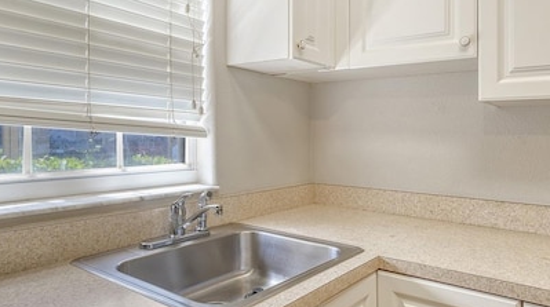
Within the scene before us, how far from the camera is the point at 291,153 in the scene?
6.57 ft

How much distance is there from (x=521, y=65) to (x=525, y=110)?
38cm

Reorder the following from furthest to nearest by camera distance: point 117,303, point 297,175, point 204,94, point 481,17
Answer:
point 297,175 → point 204,94 → point 481,17 → point 117,303

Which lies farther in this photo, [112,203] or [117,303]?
[112,203]

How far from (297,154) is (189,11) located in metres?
0.87

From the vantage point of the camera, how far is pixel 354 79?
6.31ft

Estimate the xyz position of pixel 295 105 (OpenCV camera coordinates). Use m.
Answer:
(0.11, -0.25, 2.02)

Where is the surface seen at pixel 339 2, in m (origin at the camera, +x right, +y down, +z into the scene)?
(0.27, -0.63, 1.62)

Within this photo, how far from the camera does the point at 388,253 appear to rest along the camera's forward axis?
48.4 inches

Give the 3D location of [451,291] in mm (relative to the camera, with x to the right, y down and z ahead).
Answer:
(490, 381, 1100)

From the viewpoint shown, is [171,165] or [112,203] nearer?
[112,203]

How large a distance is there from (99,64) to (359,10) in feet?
3.28

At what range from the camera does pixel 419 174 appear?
1.77m

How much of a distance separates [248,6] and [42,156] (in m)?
0.91

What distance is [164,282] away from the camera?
1.28 meters

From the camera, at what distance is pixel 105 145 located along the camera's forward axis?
140 cm

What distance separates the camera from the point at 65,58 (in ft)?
3.94

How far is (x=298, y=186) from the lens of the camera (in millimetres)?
2033

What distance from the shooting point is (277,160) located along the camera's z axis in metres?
1.92

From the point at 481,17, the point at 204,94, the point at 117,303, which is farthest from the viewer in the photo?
the point at 204,94

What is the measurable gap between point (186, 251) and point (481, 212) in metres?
1.17

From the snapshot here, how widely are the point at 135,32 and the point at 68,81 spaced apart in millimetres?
294

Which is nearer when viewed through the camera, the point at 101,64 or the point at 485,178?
the point at 101,64
